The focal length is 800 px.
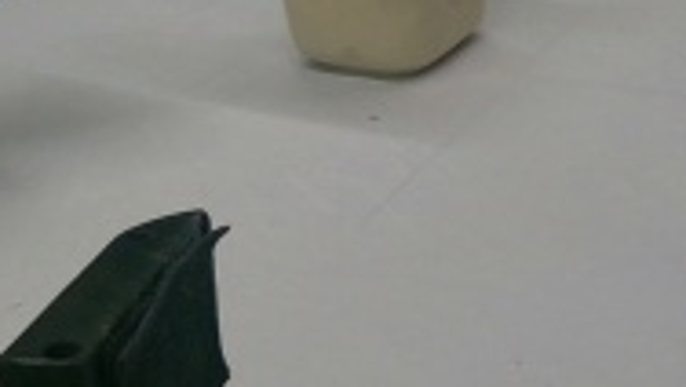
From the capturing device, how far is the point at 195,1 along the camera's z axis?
1.769 feet

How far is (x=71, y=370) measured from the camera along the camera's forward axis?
6.7 cm

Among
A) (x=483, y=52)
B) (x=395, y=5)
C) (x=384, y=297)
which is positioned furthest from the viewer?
(x=483, y=52)

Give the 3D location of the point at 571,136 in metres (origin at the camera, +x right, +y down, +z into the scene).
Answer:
(0.089, -0.022, 0.305)

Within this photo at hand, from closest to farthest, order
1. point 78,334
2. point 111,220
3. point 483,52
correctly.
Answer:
point 78,334 < point 111,220 < point 483,52

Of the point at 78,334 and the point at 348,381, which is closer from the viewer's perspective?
the point at 78,334

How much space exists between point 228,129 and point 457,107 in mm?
101

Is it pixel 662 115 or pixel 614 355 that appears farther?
pixel 662 115

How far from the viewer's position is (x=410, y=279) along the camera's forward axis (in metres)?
0.242

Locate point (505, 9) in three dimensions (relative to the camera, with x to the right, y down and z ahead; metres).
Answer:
(0.091, -0.102, 0.444)

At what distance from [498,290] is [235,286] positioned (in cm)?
8.3

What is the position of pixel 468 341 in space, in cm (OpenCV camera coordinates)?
(3.5, 4.1, 21.4)

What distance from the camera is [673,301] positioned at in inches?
8.46

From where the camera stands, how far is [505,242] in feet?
0.825

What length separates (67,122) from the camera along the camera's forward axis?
388mm

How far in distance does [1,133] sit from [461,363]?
0.276 m

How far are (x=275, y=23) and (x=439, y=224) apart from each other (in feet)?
0.816

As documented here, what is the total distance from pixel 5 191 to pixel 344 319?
0.176 meters

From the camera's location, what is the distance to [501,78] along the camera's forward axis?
14.28 inches

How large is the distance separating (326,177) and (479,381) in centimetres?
12.7

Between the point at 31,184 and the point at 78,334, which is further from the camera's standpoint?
the point at 31,184

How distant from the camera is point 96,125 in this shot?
1.249 feet

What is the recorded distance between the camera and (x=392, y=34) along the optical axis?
361 millimetres
